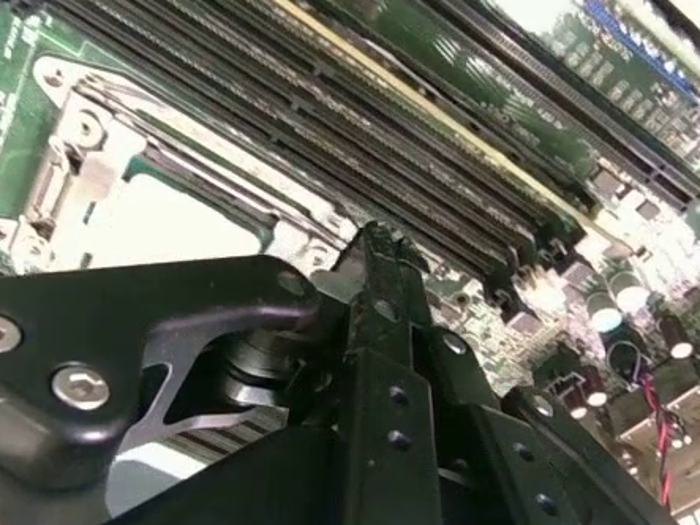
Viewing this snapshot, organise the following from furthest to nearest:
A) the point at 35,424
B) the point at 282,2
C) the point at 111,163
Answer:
the point at 111,163
the point at 282,2
the point at 35,424

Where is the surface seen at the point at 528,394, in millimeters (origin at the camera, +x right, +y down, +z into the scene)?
(33, 25, 117)

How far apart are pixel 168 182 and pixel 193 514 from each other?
0.115 metres

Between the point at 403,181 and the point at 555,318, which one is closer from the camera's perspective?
the point at 403,181

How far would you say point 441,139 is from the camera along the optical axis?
0.158m

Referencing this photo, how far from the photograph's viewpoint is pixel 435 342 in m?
0.120

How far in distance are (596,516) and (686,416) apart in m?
0.114

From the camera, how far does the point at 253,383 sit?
0.349 feet

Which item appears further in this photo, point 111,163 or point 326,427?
point 111,163

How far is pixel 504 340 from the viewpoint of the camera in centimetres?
19.7

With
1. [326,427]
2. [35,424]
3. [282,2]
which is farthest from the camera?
[282,2]

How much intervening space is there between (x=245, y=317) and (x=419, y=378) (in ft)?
0.095

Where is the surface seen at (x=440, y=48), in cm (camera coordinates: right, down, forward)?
(2.1, -4.9, 14.8)

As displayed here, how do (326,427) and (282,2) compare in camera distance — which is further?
(282,2)

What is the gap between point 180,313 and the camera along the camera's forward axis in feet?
0.290

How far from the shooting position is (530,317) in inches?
6.55

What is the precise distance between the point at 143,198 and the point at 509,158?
0.095 m

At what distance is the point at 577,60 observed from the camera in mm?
147

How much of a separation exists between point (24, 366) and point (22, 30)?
0.379ft

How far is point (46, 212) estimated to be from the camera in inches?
6.81

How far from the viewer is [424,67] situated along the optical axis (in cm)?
15.0

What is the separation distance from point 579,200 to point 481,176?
0.083 ft

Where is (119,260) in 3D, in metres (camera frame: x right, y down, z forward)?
(-0.066, -0.001, 0.178)
